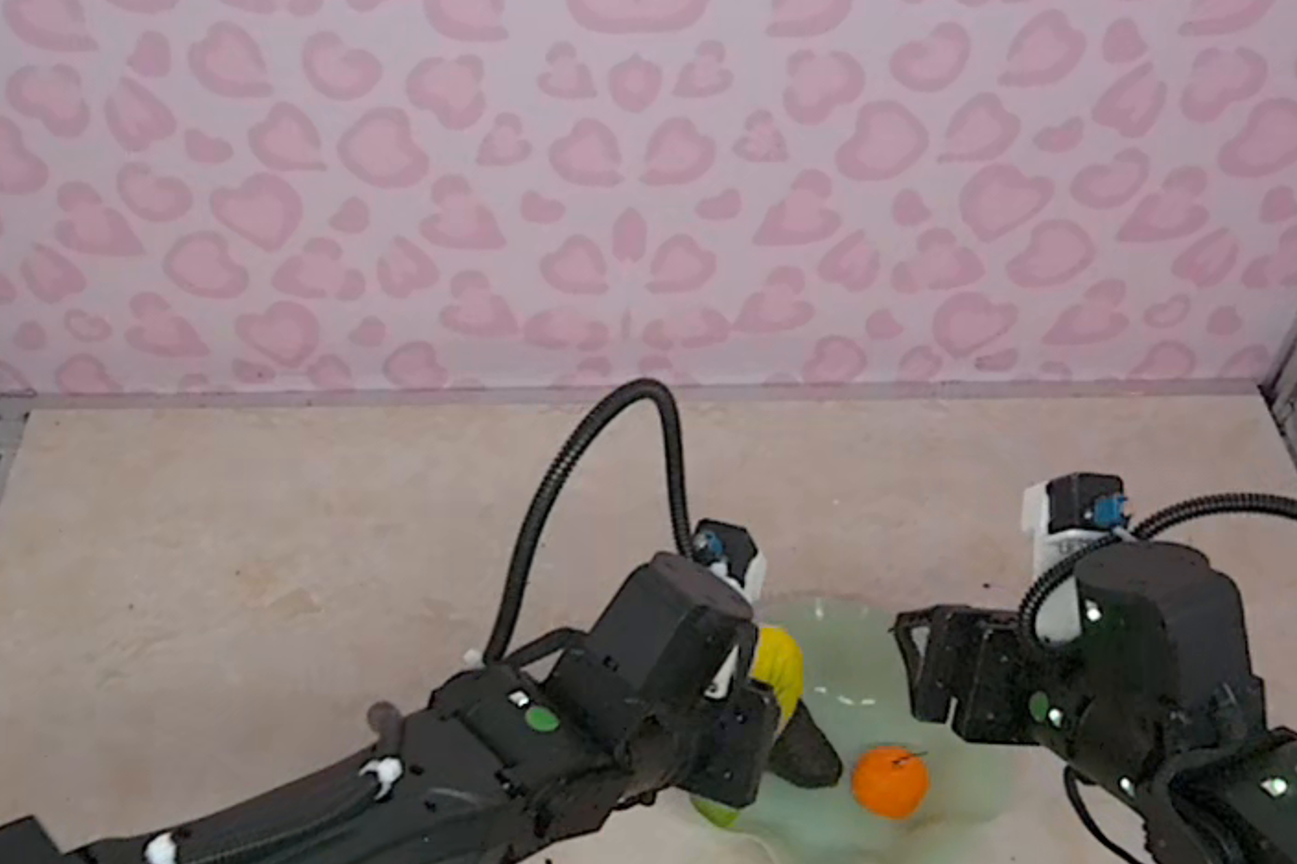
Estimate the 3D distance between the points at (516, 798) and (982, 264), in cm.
77.8
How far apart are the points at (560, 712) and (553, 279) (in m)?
0.620
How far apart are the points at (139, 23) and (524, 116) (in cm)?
28.9
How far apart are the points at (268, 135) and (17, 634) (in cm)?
43.8
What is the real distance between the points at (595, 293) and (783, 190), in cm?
18.1
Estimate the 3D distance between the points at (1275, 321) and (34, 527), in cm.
109.4
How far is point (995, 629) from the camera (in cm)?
71.1
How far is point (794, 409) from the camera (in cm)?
123.5
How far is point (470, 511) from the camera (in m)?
1.164
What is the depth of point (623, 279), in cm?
117.9
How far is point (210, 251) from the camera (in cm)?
114.5
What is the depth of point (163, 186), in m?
1.101
